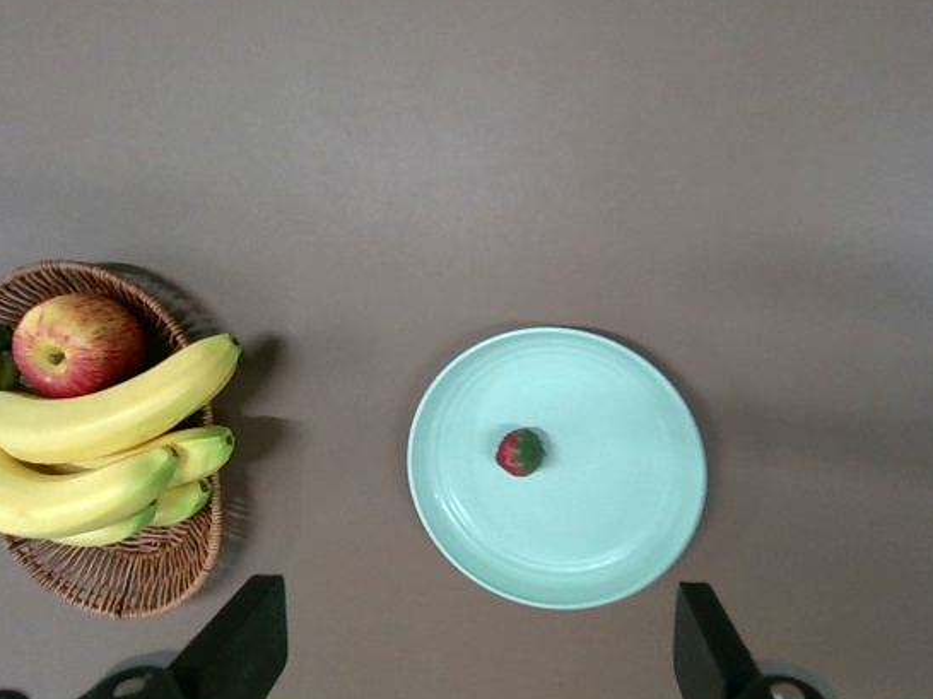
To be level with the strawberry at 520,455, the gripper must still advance 26.6 cm.
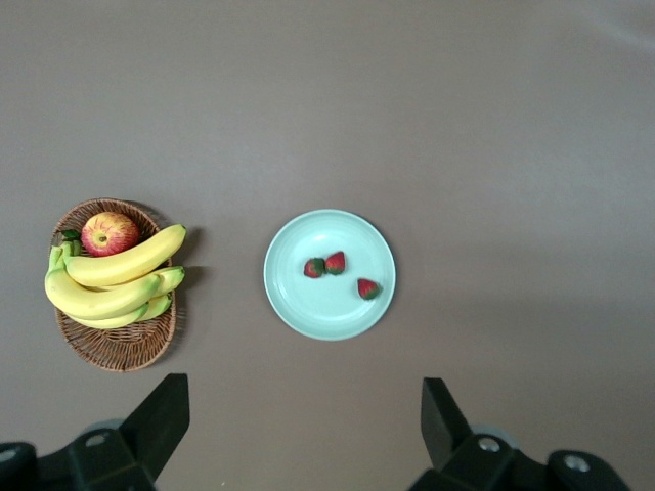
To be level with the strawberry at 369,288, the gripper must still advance 41.6 cm.
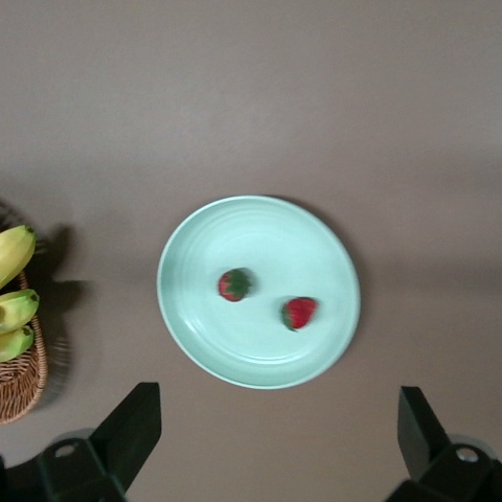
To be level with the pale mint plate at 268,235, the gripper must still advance 23.5 cm.
